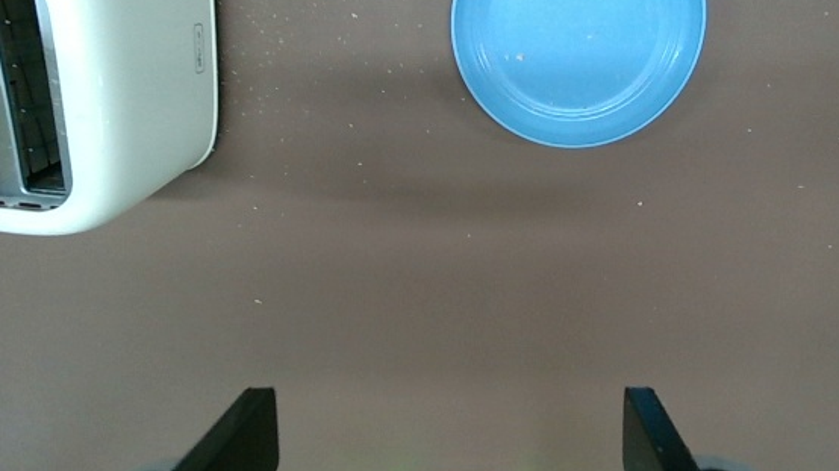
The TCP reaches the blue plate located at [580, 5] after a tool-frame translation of 3.2 inches to the right, 6.8 inches up and 12.7 inches forward.
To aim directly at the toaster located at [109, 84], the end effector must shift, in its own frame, up.
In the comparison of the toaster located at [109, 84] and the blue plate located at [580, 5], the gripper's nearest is the toaster.
